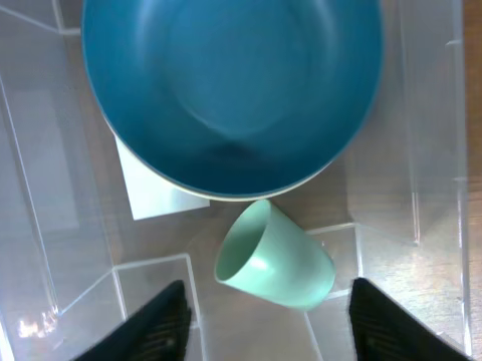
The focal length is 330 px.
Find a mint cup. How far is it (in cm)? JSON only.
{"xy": [275, 265], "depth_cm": 26.7}
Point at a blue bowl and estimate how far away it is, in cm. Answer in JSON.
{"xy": [233, 80], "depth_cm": 28.4}
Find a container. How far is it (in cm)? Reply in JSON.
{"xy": [74, 262], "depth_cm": 29.8}
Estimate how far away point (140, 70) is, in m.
0.259
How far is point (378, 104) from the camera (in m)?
0.327
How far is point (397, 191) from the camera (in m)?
0.343
